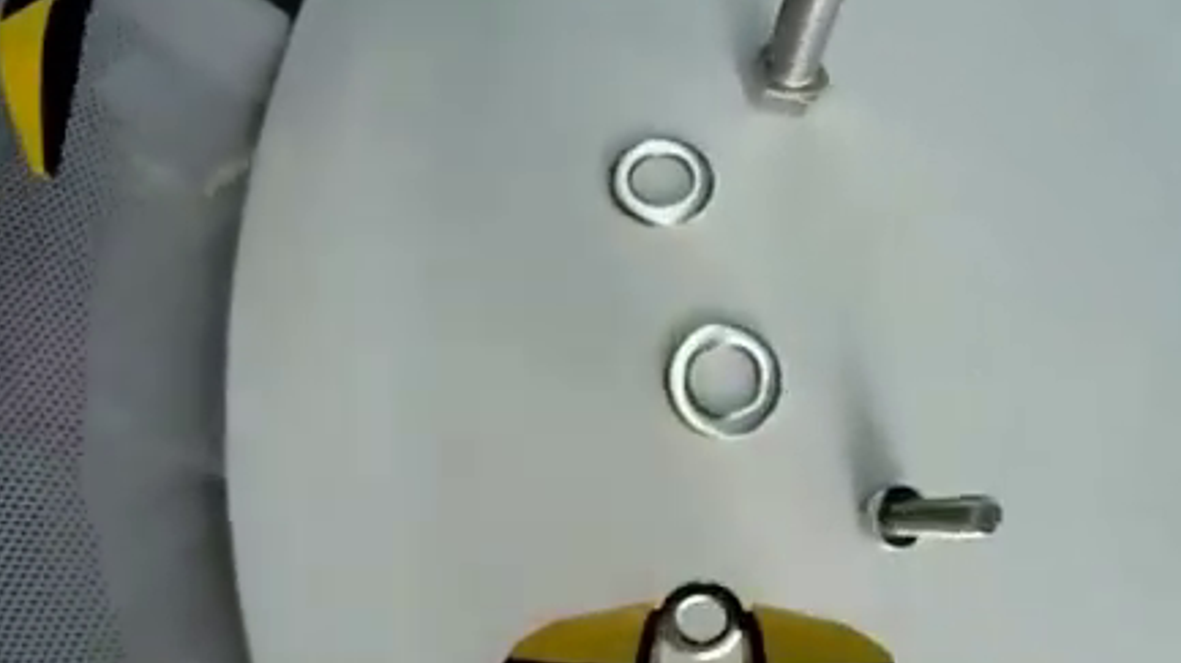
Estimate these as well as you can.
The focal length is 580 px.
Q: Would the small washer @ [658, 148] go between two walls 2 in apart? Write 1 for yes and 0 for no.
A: 1
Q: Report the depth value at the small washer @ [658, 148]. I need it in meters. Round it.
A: 0.19
